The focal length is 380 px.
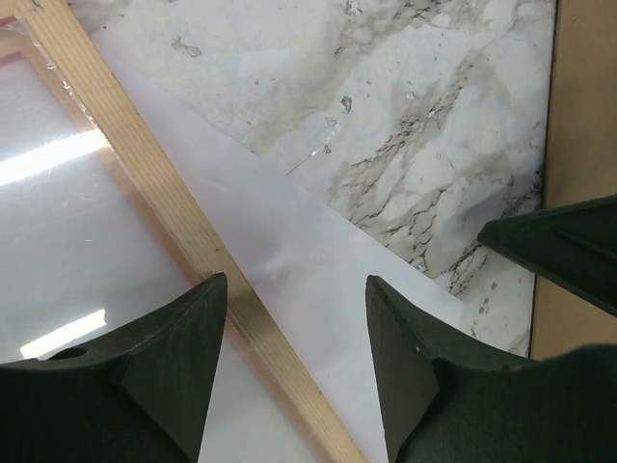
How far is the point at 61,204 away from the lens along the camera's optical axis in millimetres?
141

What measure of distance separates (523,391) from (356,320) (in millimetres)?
171

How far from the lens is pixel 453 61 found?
216mm

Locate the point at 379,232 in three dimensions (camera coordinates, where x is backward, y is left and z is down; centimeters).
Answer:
(-21.1, -3.8, -0.2)

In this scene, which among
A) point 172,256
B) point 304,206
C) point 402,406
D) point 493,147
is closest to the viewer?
point 402,406

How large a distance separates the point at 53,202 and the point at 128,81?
5.4cm

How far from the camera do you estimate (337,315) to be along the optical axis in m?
0.21

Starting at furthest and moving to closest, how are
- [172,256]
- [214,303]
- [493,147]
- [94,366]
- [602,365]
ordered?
[493,147], [172,256], [214,303], [94,366], [602,365]

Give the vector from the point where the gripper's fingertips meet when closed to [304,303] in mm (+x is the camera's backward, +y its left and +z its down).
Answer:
(-47, -3, 16)

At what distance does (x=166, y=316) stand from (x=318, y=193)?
0.356ft

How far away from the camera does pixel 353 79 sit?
0.19m

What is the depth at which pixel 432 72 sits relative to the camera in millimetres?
211

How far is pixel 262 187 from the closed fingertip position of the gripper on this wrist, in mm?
52

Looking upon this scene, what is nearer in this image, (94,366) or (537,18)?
(94,366)

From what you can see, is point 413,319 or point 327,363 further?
point 327,363

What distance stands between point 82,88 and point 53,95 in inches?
0.40

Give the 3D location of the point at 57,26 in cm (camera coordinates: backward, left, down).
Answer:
(-13.0, 8.8, -7.3)

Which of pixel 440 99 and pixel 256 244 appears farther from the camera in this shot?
pixel 440 99

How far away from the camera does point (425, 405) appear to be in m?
0.07

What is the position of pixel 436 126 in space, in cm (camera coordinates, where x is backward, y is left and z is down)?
(-21.8, -7.2, -6.3)

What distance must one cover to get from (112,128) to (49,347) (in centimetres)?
8.9

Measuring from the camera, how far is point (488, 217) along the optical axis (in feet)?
0.82

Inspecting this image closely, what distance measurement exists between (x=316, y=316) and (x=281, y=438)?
2.67 inches

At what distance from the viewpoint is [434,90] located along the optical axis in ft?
0.70

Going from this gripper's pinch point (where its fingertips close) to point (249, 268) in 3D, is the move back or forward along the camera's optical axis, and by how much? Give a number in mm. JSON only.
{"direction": "forward", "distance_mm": 30}

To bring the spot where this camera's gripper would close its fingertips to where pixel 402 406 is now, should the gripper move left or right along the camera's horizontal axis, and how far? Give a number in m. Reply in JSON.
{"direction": "right", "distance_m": 0.028}

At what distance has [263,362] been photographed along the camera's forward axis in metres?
0.18
